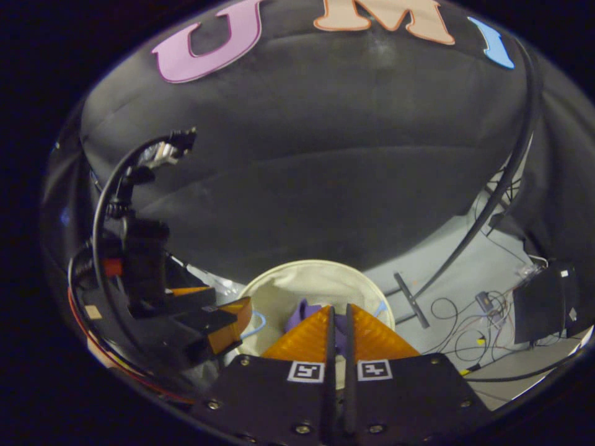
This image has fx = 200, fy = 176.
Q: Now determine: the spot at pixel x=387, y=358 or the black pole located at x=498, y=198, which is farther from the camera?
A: black pole located at x=498, y=198
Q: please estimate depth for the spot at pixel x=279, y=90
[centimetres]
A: 31.4
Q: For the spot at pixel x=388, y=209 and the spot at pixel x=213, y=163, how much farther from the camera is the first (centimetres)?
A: 14.7
